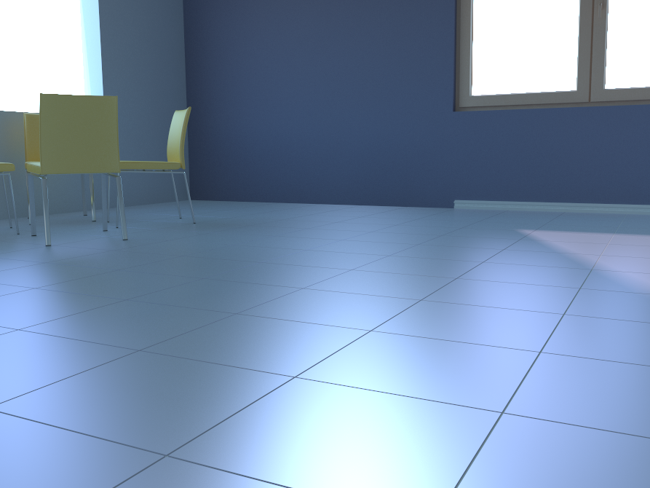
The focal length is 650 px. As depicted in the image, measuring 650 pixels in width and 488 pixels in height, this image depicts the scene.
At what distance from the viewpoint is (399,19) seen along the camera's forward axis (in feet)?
15.8

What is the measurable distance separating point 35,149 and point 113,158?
4.67 ft

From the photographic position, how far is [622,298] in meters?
1.82

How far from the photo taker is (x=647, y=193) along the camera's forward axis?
4.18 m

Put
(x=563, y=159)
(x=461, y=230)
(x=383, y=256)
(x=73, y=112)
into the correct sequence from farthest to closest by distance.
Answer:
(x=563, y=159) > (x=461, y=230) > (x=73, y=112) > (x=383, y=256)

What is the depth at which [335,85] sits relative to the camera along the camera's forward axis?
16.8 feet

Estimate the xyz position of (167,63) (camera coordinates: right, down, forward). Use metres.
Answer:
(-1.37, -1.57, 5.59)

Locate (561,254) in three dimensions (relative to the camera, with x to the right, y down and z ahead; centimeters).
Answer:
(96, 4, 261)

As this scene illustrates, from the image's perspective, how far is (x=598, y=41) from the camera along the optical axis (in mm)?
4240

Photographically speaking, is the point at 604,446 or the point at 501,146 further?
the point at 501,146

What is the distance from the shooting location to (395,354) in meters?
1.35

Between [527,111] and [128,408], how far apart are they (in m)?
4.00

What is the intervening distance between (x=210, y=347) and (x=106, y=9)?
434 centimetres

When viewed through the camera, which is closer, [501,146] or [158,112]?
[501,146]

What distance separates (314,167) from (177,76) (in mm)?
1542

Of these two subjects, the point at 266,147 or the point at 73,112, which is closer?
the point at 73,112

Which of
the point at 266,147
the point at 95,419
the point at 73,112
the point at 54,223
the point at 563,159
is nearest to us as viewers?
the point at 95,419

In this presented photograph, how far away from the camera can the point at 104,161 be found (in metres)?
3.14

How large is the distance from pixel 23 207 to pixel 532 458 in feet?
14.1

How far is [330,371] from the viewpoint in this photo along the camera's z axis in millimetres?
1252

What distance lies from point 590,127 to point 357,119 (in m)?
1.73

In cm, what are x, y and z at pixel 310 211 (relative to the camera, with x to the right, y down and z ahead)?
(-10, -23, 467)

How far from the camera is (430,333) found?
1.50 meters
